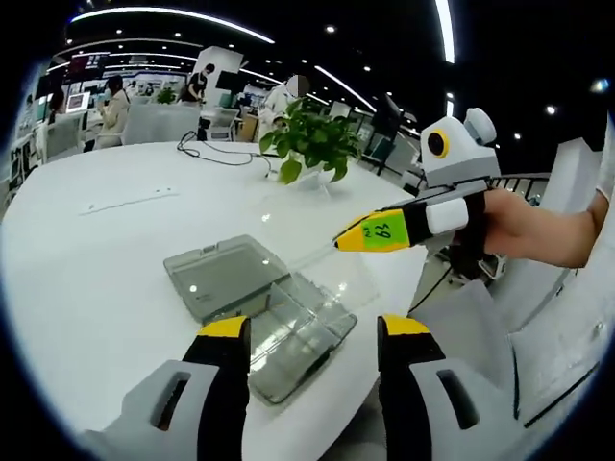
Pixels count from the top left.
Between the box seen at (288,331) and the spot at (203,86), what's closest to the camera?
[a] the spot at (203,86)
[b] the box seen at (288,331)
[b]
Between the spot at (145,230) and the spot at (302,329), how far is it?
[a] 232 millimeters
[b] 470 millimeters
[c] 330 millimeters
[c]
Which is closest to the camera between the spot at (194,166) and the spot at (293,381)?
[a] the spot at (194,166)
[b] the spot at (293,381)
[b]
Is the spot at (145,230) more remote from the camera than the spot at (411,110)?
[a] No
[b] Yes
[a]
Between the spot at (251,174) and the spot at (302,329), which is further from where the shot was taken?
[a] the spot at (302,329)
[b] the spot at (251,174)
[b]
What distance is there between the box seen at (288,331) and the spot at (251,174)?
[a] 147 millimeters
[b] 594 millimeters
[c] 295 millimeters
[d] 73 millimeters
[b]
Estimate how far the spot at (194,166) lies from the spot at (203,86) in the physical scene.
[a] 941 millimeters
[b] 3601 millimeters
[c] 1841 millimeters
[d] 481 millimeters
[b]
